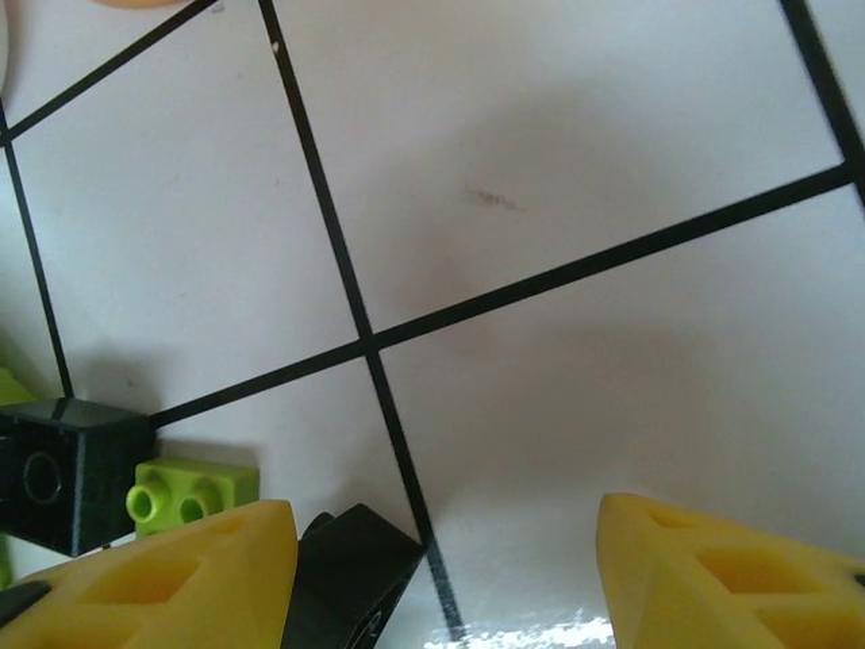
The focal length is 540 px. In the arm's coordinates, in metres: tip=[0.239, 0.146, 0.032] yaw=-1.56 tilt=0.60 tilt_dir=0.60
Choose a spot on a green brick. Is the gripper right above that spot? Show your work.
Green brick: pixel (176, 492)
Where the gripper would land: (481, 491)
Error right in the picture ≈ -0.074 m
Error up in the picture ≈ -0.004 m
Picture right, in the arm's axes = (cos(yaw), sin(yaw)) = (cos(-1.56), sin(-1.56)) = (0.011, -1.000)
Picture up, in the arm's axes = (-sin(yaw), cos(yaw)) = (1.000, 0.011)
Move = error right · picture right + error up · picture up = -0.074 · (0.011, -1.000) + (-0.004) · (1.000, 0.011) = (-0.005, 0.074) m
Target = tip + move = (0.239, 0.146) + (-0.005, 0.074) = (0.234, 0.220) m
Length of the move = √((-0.005)² + 0.074²) = 0.074 m
Lined up (within 0.02 m)? 0.074 ≥ 0.02, so no
